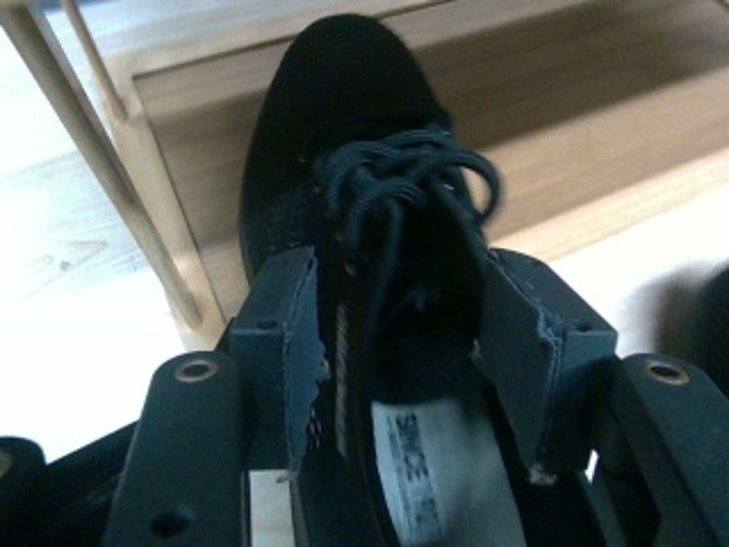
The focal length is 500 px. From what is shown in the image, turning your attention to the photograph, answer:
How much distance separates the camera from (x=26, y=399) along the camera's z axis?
8.15 inches

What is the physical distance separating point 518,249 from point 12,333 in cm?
24.6

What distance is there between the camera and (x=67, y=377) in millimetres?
213

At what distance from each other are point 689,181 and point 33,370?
361 millimetres

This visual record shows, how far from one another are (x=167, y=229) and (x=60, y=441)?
106mm

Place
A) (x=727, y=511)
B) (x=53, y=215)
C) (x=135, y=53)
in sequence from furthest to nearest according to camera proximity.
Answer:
1. (x=135, y=53)
2. (x=53, y=215)
3. (x=727, y=511)

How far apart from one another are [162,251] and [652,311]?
0.233 m

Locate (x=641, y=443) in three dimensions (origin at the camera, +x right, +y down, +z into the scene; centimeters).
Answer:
(3.5, 2.1, 6.3)

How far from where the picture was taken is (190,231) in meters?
0.247

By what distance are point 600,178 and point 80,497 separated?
0.298 metres

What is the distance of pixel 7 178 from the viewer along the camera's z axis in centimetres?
26.0

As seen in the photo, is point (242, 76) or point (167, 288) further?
point (242, 76)

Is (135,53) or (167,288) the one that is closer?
(167,288)

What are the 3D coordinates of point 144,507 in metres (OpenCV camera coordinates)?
(-0.022, 0.024, 0.050)

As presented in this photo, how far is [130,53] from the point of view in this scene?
0.308 metres

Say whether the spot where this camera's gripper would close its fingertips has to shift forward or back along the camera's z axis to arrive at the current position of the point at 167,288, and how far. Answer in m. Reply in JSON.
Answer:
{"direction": "forward", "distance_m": 0.074}

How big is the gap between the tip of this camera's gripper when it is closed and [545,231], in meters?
0.179

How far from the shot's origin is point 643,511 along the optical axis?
64mm

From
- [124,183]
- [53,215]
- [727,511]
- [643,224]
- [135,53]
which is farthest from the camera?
[135,53]

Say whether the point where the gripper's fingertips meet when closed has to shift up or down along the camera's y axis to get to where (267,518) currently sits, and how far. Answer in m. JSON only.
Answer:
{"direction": "down", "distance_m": 0.089}

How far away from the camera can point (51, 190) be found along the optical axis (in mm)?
259

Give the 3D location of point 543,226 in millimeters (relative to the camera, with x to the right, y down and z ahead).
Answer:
(96, -25, 268)

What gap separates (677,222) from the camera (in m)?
0.282

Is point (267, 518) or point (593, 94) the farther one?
point (593, 94)

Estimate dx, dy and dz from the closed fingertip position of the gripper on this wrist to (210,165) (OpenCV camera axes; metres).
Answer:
(-0.092, -0.067, 0.156)

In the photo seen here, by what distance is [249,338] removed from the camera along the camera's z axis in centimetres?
7.5

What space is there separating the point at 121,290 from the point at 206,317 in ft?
0.157
